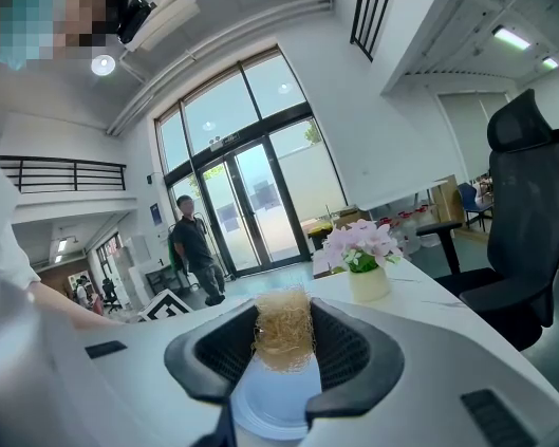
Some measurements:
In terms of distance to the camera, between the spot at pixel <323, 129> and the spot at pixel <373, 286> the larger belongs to the spot at pixel <323, 129>.
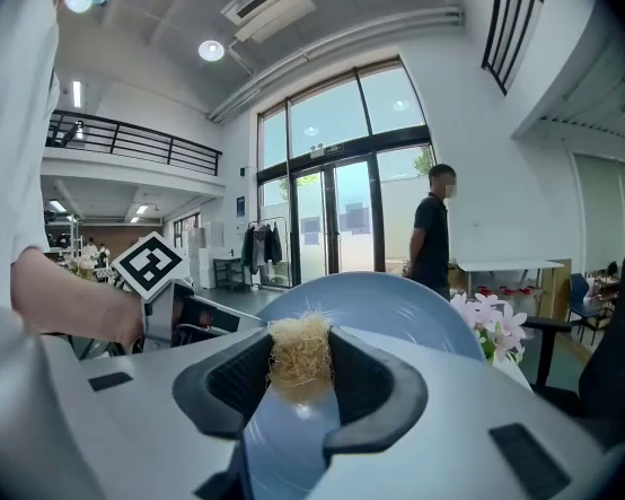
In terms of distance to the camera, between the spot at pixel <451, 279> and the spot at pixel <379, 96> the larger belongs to the spot at pixel <379, 96>.
